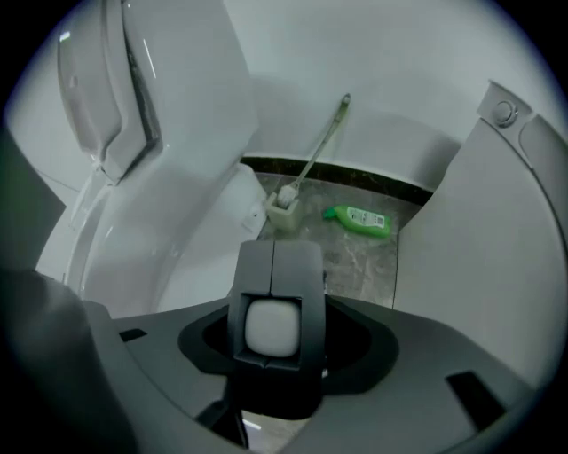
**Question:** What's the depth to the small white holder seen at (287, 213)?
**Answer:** Around 36.1 centimeters

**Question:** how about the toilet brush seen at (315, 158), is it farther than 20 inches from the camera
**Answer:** No

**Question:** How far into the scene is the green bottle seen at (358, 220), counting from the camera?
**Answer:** Around 39.6 centimeters

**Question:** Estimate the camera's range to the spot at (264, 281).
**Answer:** Around 7.5 centimeters

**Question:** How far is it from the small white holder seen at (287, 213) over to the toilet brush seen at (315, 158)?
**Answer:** Around 18.2 centimeters

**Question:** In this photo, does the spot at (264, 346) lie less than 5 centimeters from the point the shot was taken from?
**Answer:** No

